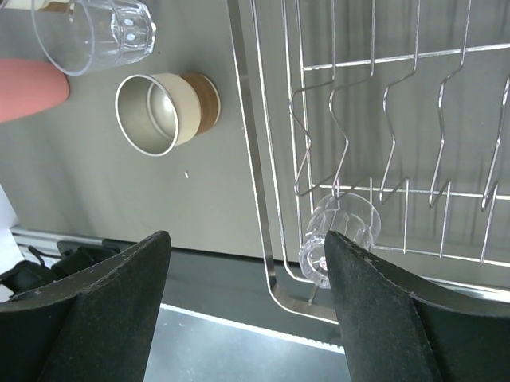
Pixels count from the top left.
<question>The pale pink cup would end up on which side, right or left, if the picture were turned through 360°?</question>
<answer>left</answer>
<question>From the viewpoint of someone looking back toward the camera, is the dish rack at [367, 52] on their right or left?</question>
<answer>left</answer>
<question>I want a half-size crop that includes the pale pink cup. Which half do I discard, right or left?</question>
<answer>right</answer>
